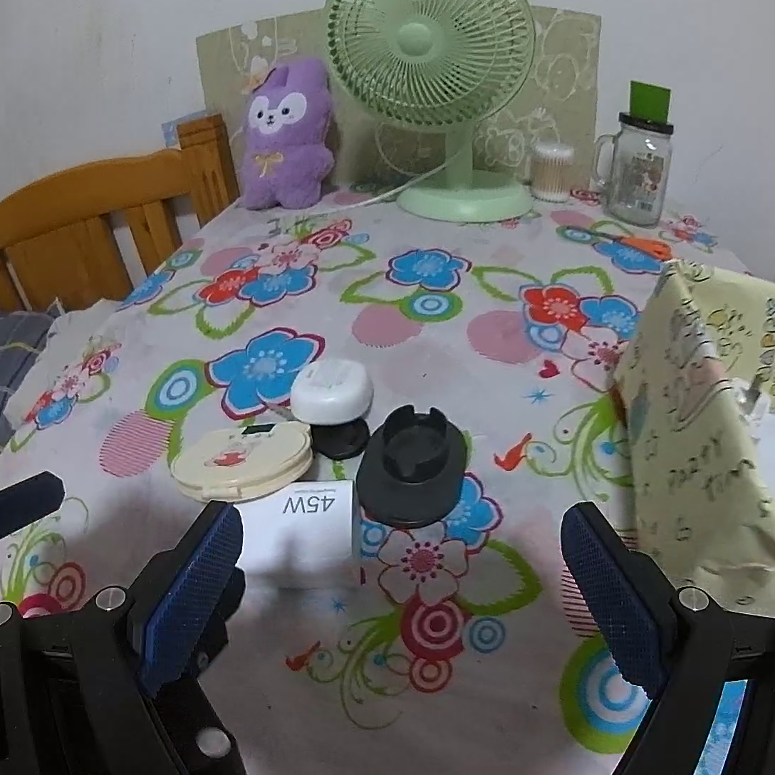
- If the green fan and the cream round compact swapped places, would the green fan end up farther right in the picture?
= no
- Would the cream round compact be cut away before the middle if you cropped the photo bit by bit from its right side?
= no
- Would pushing the purple plush to the left, as seen from the camera, move it toward the green fan?
= no
- If the camera faces along -z, as in OpenGL, which would have the larger z coordinate, the cream round compact or the purple plush?
= the cream round compact
